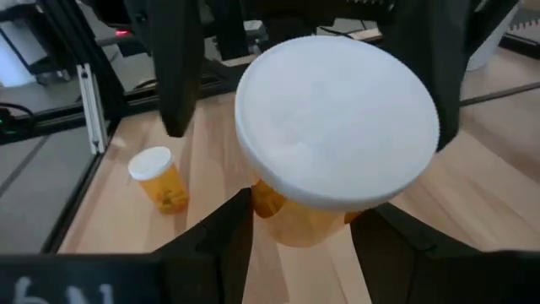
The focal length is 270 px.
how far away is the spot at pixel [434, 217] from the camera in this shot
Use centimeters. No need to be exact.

About 26 centimeters from the camera.

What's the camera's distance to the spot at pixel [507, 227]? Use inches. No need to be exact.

Estimated at 9 inches.

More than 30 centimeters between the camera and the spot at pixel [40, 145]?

Yes.

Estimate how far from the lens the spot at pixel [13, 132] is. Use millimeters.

It's roughly 502 millimeters from the lens.

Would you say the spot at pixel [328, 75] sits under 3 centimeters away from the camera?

No.

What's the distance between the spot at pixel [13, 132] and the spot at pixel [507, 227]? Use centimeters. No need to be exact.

Straight line: 75 centimeters.

